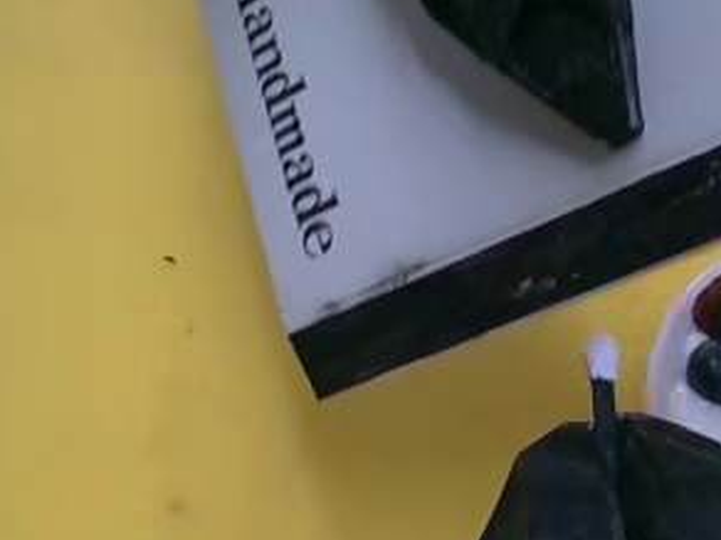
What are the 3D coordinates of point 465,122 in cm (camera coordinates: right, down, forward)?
(1.5, -2.1, 13.8)

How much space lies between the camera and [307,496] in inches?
6.68

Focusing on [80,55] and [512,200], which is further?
[80,55]

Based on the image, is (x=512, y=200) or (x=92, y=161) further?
(x=92, y=161)

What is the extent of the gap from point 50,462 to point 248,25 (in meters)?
0.08

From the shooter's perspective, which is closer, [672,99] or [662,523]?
[662,523]

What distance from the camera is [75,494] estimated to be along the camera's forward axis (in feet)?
0.54

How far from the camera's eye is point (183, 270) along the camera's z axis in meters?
0.20

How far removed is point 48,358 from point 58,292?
1.5 centimetres

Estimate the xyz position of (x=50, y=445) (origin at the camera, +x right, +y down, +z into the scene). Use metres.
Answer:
(-0.052, 0.030, 0.171)

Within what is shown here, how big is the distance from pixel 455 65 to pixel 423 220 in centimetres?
2.3

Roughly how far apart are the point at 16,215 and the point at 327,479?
81 millimetres

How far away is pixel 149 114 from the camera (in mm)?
222

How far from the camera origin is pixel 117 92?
225 millimetres

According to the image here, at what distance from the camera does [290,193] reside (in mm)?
154

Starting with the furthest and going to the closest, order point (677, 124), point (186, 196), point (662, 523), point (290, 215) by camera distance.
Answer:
point (186, 196) > point (290, 215) > point (677, 124) > point (662, 523)

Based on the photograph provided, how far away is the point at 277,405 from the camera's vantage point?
0.18 m

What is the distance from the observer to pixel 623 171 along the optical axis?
0.405ft

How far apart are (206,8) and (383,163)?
0.159ft

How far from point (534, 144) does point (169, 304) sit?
0.09 metres

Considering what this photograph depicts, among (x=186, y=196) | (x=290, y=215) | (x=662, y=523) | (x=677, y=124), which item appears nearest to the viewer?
(x=662, y=523)

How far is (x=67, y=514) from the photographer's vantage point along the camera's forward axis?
0.16 metres

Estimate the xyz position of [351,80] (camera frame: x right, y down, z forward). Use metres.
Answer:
(-0.001, -0.028, 0.150)
